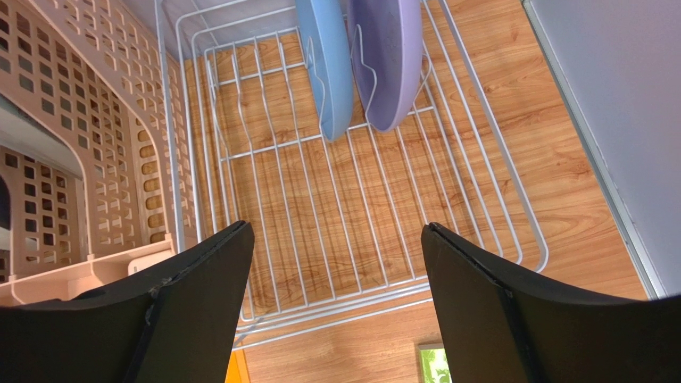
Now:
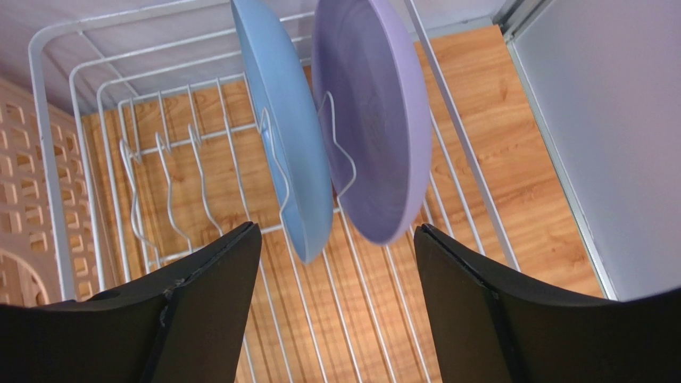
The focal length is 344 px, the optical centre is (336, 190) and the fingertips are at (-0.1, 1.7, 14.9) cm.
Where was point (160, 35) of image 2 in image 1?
out of view
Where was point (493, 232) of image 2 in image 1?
[497, 149]
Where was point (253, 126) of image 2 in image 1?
[302, 64]
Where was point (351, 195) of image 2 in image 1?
[375, 106]
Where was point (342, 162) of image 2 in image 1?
[367, 79]
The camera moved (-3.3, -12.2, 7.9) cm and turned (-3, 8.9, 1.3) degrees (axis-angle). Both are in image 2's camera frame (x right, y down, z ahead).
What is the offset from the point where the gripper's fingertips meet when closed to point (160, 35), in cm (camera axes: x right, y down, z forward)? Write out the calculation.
In image 1: out of view, so can't triangulate
Estimated depth ≈ 29.8 cm
Right of the camera ≈ -15.4 cm
Down from the camera ≈ -13.6 cm
Offset = (right, down, depth) - fingertips = (-15.4, -13.6, 29.8) - (-0.1, 1.7, 14.9) = (-15.3, -15.3, 14.9) cm
Is that point where the fingertips would close? no
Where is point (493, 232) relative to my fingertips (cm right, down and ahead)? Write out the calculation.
In image 1: (497, 149)
Lens distortion: small
Corrected for the turn = (497, 149) rotated by (3, -8.9, -1.3) degrees = (436, 131)
Parallax in y = 131 - 232 = -101 px
Pixels from centre = 131 - 190 = -59 px
Depth = (focal length · move down - pixels from centre · move ahead) / parallax = (344 · (-12.2) - (-59) · 7.9) / (-101) = (-4196.8 - (-466.1)) / (-101) = -3730.7 / (-101) = 36.9 cm
Right of the camera ≈ 17.0 cm
Down from the camera ≈ 4.6 cm
Offset = (right, down, depth) - fingertips = (17.0, 4.6, 36.9) - (-0.1, 1.7, 14.9) = (17.1, 2.9, 22.0) cm
Is that point where the fingertips would close? no
